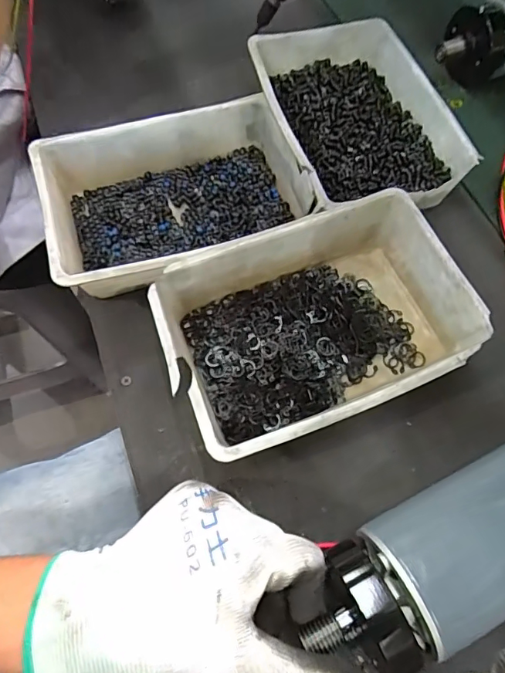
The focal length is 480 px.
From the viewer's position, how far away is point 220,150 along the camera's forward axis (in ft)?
1.447

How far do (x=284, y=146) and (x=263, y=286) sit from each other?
11.9cm

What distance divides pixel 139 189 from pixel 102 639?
33.8 cm

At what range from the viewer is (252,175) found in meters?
0.435

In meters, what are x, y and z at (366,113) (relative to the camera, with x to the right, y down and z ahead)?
(0.107, -0.210, 0.454)

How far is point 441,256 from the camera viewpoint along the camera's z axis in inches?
13.43

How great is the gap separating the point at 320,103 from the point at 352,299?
21.1 cm

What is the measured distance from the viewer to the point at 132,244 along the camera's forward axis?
0.402 metres

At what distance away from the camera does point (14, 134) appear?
0.589m

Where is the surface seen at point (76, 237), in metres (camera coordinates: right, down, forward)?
(-0.149, -0.084, 0.411)

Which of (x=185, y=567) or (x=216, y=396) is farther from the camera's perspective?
(x=216, y=396)

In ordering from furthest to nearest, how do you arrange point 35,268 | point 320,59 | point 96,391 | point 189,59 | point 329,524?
point 96,391
point 35,268
point 189,59
point 320,59
point 329,524

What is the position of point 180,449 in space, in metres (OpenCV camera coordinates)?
(-0.050, 0.078, 0.333)

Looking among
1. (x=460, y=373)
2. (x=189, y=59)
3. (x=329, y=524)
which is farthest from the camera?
(x=189, y=59)

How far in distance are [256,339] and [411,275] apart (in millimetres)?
131

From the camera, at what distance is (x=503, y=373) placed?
0.363m

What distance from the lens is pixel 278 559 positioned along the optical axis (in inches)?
9.18

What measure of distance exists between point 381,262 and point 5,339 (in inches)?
43.19

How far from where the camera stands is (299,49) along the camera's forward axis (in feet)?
1.505

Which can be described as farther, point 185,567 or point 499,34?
point 499,34

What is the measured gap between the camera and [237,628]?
0.230 meters

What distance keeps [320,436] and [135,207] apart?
0.246 meters

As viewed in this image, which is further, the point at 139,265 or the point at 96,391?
the point at 96,391
